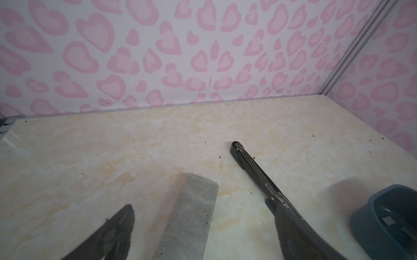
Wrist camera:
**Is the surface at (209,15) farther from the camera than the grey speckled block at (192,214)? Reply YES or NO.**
YES.

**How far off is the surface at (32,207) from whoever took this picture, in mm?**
250 millimeters.

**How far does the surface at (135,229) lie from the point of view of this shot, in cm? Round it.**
25 centimeters.

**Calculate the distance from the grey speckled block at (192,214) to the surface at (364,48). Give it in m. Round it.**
0.86 meters.

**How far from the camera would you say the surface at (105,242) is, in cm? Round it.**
7 centimeters.

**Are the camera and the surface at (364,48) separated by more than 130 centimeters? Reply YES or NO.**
NO.

